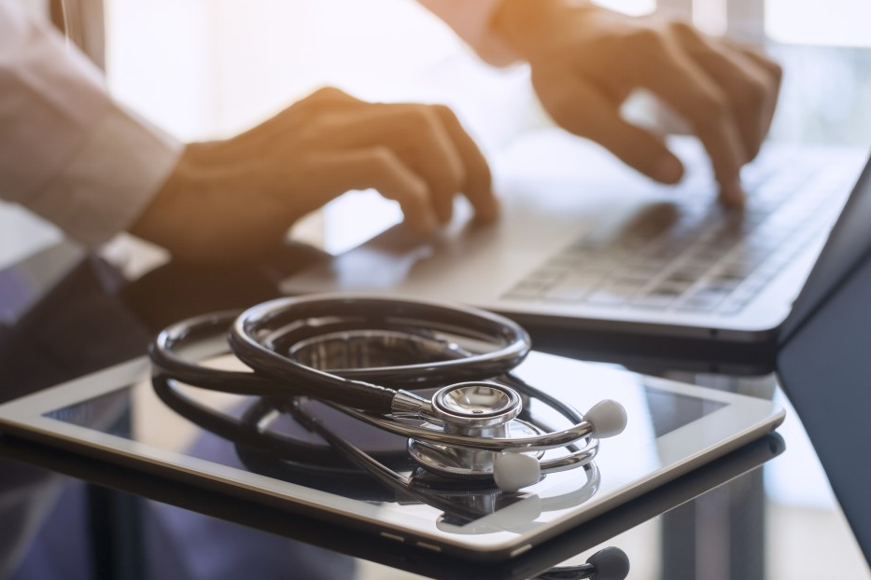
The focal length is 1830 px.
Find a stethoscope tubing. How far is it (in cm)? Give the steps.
Pixel: (369, 382)
Opposite edges: (230, 344), (527, 351)
Size in the image = sqrt((527 - 230)**2 + (351 - 344)**2) = 297 px
Physical size ~ 10.1 cm
Distance = focal length * physical size / size in the image = 1830 * 10.1 / 297 = 62.2 cm
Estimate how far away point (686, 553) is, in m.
0.543
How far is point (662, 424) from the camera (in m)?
0.608
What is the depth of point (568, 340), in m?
0.758
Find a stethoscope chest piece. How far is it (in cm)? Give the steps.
Pixel: (471, 422)
Opposite edges: (421, 465), (519, 394)
Size in the image = sqrt((519 - 421)**2 + (465 - 394)**2) = 121 px
Physical size ~ 3.7 cm
Distance = focal length * physical size / size in the image = 1830 * 3.7 / 121 = 56.0 cm
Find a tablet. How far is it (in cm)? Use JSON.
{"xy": [368, 504], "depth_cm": 54.9}
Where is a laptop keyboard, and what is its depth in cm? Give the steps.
Pixel: (697, 247)
Opposite edges: (509, 297), (841, 200)
Size in the image = sqrt((841 - 509)**2 + (297 - 200)**2) = 346 px
Physical size ~ 16.2 cm
Distance = focal length * physical size / size in the image = 1830 * 16.2 / 346 = 85.7 cm
